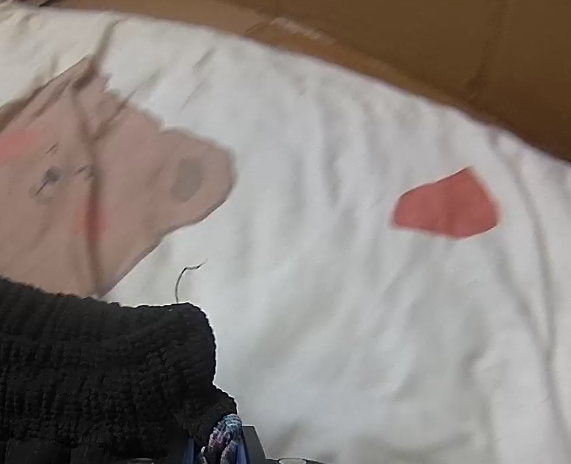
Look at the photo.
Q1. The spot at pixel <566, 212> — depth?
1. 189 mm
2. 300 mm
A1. 2.

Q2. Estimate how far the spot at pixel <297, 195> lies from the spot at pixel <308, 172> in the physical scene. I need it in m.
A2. 0.021 m.

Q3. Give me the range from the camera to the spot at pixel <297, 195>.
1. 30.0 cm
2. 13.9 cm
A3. 1.

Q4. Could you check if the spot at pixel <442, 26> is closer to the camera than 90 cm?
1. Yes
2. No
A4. 1.

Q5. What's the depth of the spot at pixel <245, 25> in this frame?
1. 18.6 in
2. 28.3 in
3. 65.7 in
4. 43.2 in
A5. 1.

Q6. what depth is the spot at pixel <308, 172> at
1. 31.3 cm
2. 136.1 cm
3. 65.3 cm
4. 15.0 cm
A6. 1.

